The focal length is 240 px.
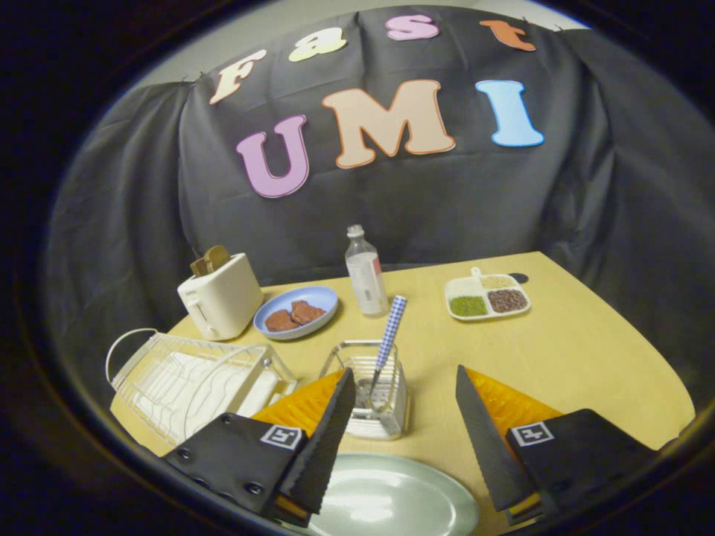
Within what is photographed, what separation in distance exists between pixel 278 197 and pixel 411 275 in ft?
1.809

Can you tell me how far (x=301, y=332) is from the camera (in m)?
0.471

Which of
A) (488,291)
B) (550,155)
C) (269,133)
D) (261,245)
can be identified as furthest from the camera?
(261,245)

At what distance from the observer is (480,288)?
0.452 metres

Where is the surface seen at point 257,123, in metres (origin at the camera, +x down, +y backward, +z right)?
(-0.611, -0.697, -0.412)

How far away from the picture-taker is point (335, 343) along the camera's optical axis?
445 millimetres

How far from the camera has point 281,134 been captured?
701 mm

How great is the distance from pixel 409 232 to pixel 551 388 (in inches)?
25.03

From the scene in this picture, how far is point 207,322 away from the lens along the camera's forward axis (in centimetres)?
50.1

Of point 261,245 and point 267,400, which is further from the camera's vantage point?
point 261,245

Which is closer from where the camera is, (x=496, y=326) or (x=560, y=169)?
(x=496, y=326)

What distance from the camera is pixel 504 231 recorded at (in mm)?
659

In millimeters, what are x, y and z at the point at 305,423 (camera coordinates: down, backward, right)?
(74, -82, -26)

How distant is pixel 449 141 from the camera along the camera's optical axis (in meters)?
0.601

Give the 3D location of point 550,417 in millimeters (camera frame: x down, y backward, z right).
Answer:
(72, -57, 74)

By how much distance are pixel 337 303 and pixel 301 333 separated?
147 mm

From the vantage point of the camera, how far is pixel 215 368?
0.402 m

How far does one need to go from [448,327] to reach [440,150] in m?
0.578

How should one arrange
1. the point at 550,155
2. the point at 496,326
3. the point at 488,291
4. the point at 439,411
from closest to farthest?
the point at 439,411, the point at 496,326, the point at 488,291, the point at 550,155

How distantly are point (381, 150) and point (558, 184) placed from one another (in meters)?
0.583

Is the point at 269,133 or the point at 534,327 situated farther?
the point at 269,133

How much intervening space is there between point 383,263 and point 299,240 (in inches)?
12.20

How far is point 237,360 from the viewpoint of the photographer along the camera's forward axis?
0.417m
